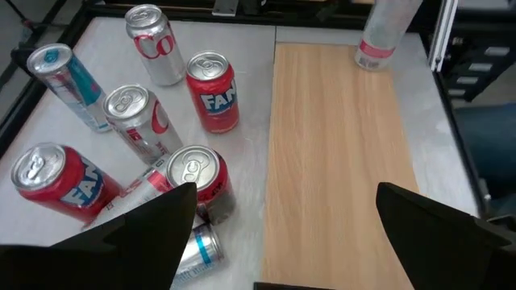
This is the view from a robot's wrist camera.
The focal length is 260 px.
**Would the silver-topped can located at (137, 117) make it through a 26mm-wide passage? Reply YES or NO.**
NO

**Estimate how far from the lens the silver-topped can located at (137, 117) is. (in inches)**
11.9in

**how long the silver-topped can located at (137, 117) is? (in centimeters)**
10.3cm

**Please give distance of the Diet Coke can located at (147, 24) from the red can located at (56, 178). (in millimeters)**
247mm

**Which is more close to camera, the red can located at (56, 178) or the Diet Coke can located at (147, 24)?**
the red can

